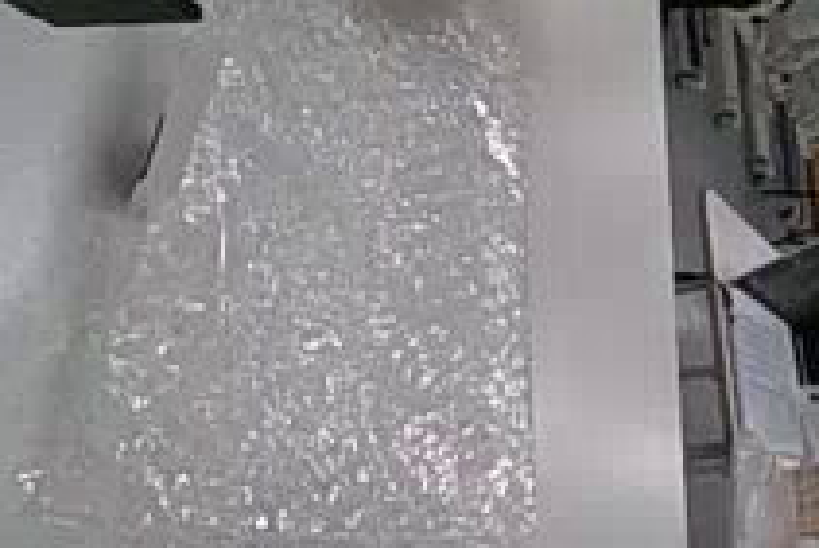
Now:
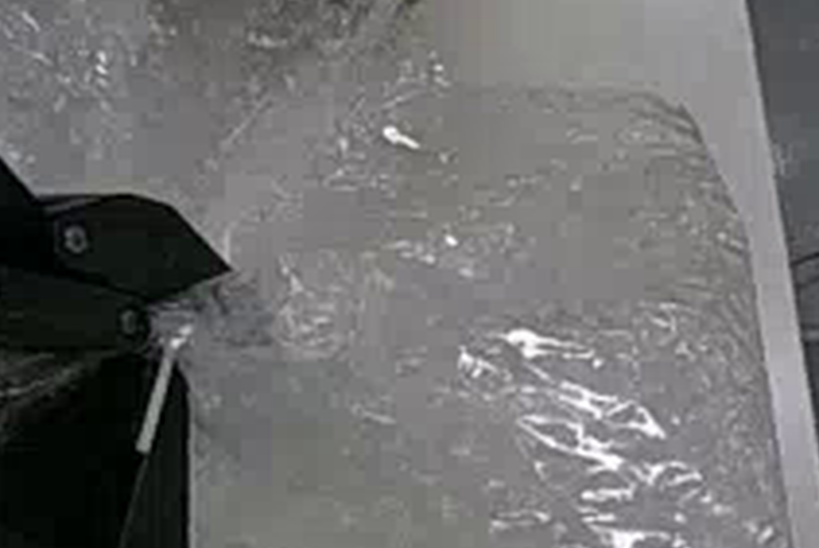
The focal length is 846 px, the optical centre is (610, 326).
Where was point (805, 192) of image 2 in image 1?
hidden
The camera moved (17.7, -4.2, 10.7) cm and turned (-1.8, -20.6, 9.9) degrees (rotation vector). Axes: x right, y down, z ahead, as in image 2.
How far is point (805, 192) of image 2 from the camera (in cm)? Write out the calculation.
In image 1: hidden, so can't triangulate
Depth by eye ≈ 232.5 cm
